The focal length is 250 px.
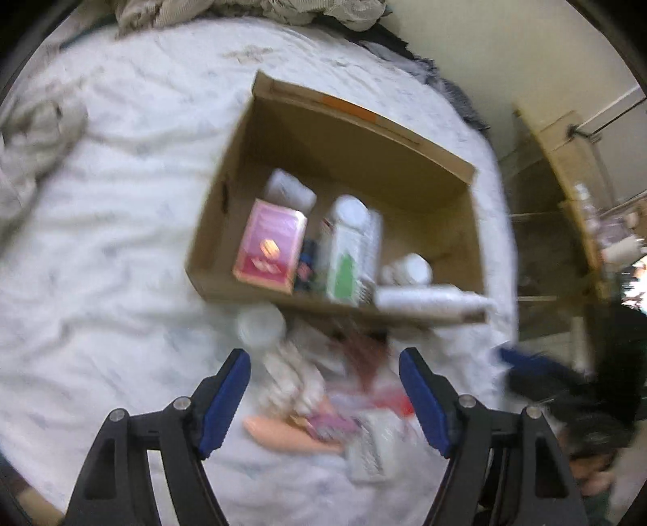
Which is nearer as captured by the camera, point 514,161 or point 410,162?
point 410,162

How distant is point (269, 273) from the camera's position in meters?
0.212

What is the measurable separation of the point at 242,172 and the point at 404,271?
21.9 cm

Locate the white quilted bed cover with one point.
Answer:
(101, 263)

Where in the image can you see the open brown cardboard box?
[437,162]

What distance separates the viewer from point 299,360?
212 mm

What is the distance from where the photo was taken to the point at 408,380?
0.101m

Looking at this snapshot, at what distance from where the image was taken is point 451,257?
294mm

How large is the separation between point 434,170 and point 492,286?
0.261m

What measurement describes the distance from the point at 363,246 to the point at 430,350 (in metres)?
0.167

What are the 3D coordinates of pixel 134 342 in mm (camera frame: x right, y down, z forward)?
(-175, 53, 175)

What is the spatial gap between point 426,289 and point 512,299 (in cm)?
30.0

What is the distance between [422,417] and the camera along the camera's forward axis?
0.268ft

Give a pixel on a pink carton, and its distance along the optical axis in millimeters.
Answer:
(271, 247), 216 millimeters

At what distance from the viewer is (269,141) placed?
0.789 feet

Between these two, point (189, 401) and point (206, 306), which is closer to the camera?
point (189, 401)

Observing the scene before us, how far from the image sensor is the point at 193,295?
211mm

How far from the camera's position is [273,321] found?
19.5 cm

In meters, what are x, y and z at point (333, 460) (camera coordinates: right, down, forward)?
(0.008, 0.183, 0.213)

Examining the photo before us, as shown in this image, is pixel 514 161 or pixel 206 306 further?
pixel 514 161
